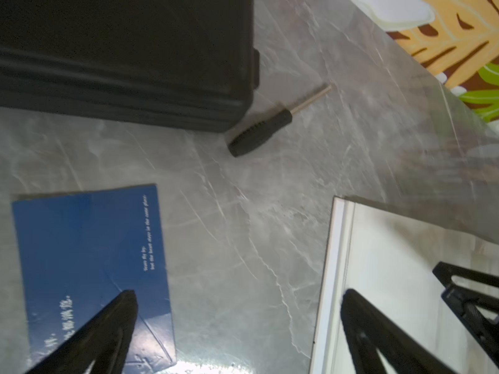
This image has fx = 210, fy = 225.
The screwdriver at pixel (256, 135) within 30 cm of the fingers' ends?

yes

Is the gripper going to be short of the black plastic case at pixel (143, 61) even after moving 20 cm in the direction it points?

no

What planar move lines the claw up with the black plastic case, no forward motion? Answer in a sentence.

Shift it 5.3 cm left and 9.3 cm up.

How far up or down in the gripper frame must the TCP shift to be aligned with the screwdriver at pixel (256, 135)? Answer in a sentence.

The gripper should go 3.7 cm up.

